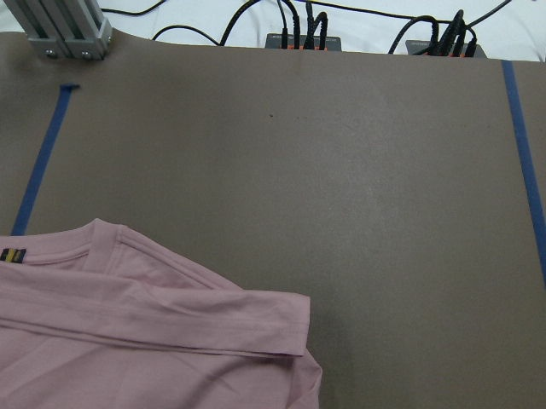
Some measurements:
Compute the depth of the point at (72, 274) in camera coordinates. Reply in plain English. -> The camera depth at the point at (72, 274) is 0.288 m.
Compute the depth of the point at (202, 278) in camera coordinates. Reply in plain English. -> The camera depth at the point at (202, 278) is 0.287 m.
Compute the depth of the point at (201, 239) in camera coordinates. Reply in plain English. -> The camera depth at the point at (201, 239) is 0.299 m.
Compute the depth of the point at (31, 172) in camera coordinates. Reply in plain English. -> The camera depth at the point at (31, 172) is 0.322 m.
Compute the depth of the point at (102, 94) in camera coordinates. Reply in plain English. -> The camera depth at the point at (102, 94) is 0.354 m.
